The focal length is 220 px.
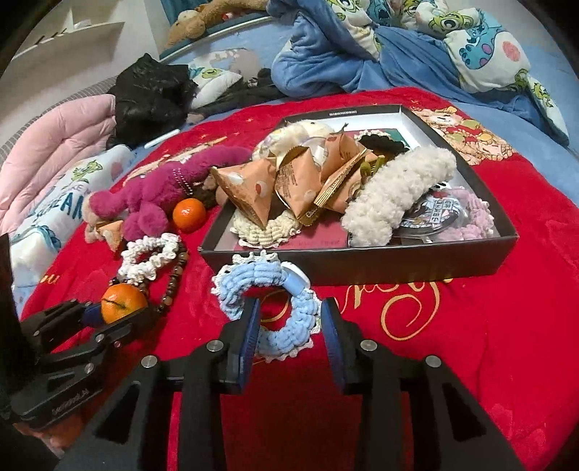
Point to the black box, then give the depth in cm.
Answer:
(362,261), 11.9 cm

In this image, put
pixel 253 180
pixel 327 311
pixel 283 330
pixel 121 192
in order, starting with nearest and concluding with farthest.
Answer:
1. pixel 327 311
2. pixel 283 330
3. pixel 253 180
4. pixel 121 192

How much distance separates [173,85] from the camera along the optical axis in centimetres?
78.8

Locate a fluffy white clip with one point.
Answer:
(398, 192)

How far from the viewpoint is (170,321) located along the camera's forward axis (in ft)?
0.49

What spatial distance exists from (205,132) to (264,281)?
23.69 inches

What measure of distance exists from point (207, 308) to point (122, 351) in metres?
0.10

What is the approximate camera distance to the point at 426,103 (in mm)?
390

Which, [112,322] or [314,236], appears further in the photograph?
[314,236]

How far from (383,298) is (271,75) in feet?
2.91

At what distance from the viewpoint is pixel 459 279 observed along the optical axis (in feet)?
0.38

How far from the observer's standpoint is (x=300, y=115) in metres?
0.34

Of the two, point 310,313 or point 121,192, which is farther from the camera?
point 121,192

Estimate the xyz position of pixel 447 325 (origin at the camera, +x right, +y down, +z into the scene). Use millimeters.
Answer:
(93, 47, 99)

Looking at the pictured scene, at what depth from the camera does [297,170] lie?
15.6 centimetres

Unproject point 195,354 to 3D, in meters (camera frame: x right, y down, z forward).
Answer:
(-0.034, 0.040, 0.070)

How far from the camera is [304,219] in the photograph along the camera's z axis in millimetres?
162

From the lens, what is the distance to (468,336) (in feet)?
0.29

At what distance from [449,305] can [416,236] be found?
0.163 ft

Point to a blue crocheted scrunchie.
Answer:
[264,290]
